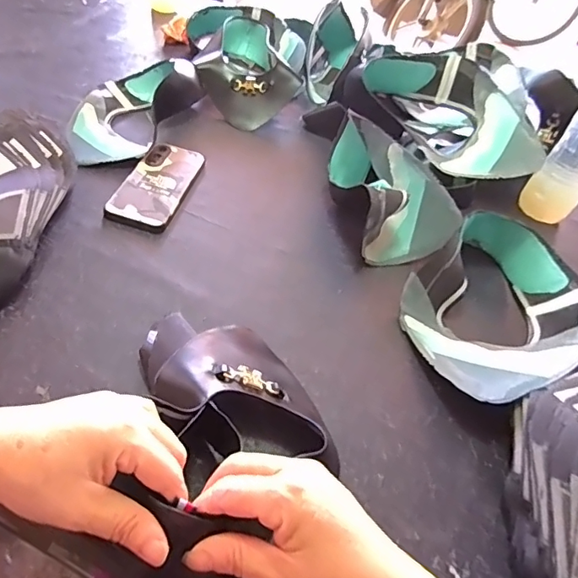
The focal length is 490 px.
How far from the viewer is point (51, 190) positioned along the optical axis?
1.663 feet

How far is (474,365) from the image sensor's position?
19.41 inches

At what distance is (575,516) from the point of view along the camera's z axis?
36.3cm

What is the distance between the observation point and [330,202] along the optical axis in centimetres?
66.6

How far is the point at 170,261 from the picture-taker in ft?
1.721

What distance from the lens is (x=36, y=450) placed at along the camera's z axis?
222 mm

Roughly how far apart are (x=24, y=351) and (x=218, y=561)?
27.8 cm

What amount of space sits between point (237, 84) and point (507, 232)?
432mm

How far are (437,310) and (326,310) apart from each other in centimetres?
11.6

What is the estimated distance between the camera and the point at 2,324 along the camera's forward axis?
1.424 ft

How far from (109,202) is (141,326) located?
0.179m

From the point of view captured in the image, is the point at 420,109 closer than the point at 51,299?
No

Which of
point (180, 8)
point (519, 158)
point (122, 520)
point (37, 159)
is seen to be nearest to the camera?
point (122, 520)

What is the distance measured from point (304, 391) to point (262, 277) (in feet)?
0.490

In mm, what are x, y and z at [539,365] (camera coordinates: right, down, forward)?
(218, 64, 487)

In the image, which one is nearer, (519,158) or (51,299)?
(51,299)

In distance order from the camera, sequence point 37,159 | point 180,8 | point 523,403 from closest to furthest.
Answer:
point 523,403 < point 37,159 < point 180,8

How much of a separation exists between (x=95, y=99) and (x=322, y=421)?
0.555 meters

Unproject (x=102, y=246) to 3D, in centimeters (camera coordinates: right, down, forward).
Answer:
(-20.7, -4.7, 51.7)

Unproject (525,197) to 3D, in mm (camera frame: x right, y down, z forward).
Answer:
(321, -131, 726)

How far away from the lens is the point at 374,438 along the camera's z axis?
0.442m

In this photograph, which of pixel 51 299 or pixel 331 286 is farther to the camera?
pixel 331 286

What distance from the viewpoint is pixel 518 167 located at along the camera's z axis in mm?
647
